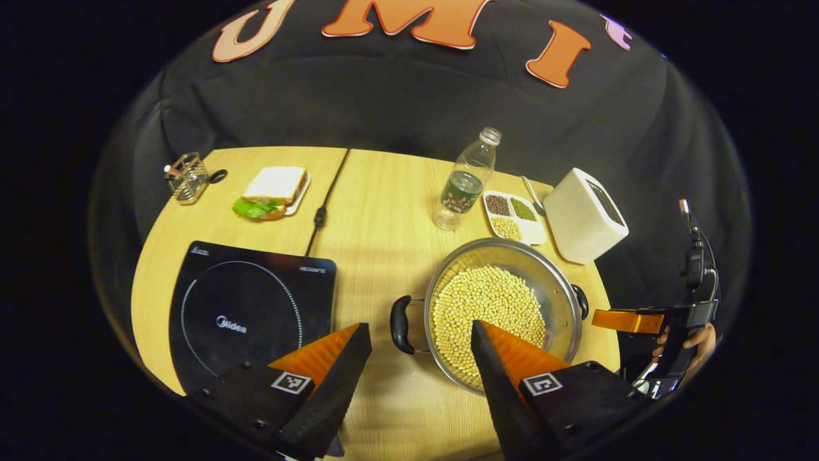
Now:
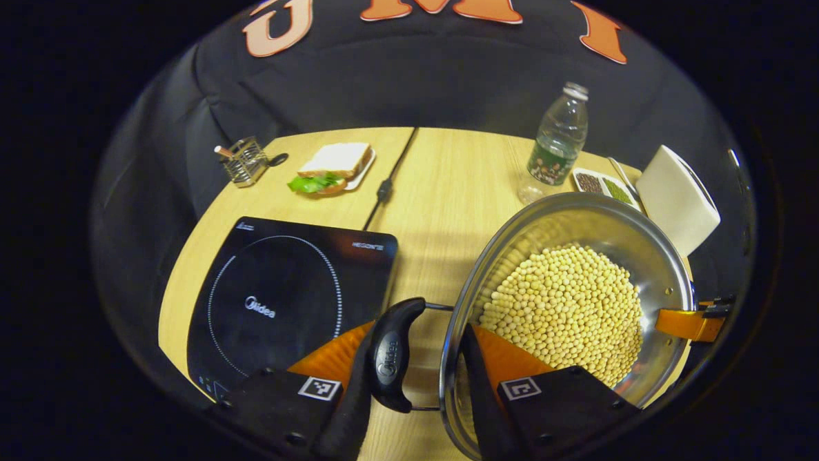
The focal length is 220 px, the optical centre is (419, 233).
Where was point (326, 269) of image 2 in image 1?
[282, 291]
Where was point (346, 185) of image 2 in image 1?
[286, 210]
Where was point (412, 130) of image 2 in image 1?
[345, 151]
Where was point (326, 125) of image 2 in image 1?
[264, 140]
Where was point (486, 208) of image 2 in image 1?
[406, 230]
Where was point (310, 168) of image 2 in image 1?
[253, 193]
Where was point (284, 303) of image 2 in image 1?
[252, 320]
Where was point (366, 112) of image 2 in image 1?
[303, 130]
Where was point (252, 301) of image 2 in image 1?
[223, 320]
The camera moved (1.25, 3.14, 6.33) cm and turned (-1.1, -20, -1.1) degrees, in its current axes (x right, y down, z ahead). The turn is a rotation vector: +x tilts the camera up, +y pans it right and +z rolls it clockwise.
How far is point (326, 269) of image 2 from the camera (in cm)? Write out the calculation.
Same point in image 1: (282, 291)
Lens distortion: too large to triangulate
Estimated depth ≈ 21.4 cm
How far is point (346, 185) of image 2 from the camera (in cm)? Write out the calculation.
Same point in image 1: (286, 210)
Lens distortion: too large to triangulate
Estimated depth ≈ 34.5 cm
